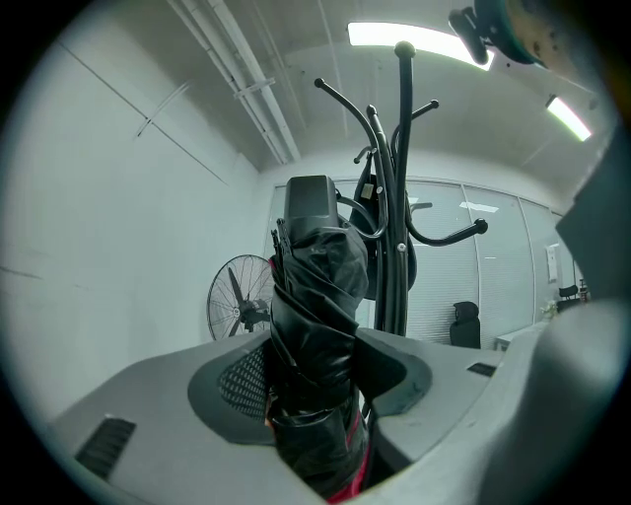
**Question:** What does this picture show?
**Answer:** A fisheye view of a white-walled room shows a bundle wrapped in shiny black material between grey panels, with a black coat rack, a fan and glass partitions behind it.

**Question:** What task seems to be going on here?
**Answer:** It isn't clear from this one photo, but a robot may be working near the coat rack.

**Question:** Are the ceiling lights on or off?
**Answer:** The ceiling lights are on.

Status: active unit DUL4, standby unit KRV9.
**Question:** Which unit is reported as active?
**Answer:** DUL4

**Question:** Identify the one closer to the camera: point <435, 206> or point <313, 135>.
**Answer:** point <435, 206>

